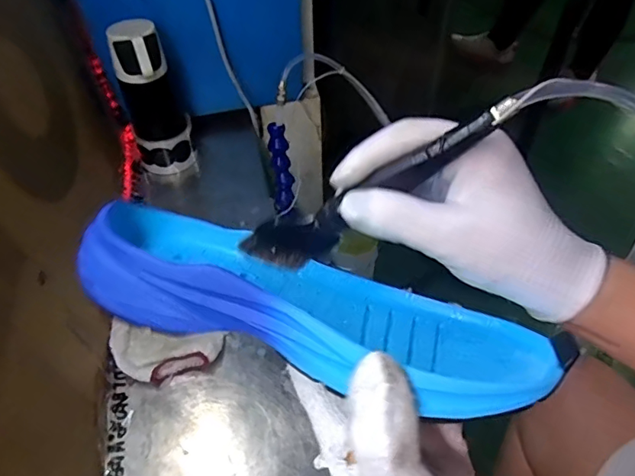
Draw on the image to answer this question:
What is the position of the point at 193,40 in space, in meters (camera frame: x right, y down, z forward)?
(-0.172, -0.274, 0.705)

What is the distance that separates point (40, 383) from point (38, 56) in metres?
0.34

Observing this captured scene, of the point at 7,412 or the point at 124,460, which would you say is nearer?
the point at 7,412

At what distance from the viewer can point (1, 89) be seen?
0.43 metres

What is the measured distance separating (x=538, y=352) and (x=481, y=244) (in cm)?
6.0

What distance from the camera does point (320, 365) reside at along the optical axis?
0.737 ft

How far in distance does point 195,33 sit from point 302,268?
528 millimetres

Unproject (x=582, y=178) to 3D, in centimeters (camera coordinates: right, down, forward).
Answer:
(105.3, -23.8, 202.2)

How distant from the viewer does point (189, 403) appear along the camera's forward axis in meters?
0.51

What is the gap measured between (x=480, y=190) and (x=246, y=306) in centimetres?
12.1

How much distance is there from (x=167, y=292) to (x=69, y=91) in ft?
1.53

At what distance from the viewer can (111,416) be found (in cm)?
50.4

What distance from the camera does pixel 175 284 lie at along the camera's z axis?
0.770 ft

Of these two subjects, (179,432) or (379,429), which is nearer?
(379,429)

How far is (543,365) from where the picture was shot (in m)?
0.23

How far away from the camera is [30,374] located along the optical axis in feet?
1.25

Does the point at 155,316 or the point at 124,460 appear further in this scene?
the point at 124,460

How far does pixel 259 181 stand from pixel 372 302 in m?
0.48

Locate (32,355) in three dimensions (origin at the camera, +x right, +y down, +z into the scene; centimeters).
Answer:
(-21.9, 9.0, 39.1)

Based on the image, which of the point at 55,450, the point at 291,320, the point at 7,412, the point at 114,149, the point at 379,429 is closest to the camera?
the point at 379,429

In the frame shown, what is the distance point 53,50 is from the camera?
57.5 cm

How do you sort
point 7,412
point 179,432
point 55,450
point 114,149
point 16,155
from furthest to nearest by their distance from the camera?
1. point 114,149
2. point 179,432
3. point 16,155
4. point 55,450
5. point 7,412

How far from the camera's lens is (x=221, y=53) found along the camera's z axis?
72.6cm
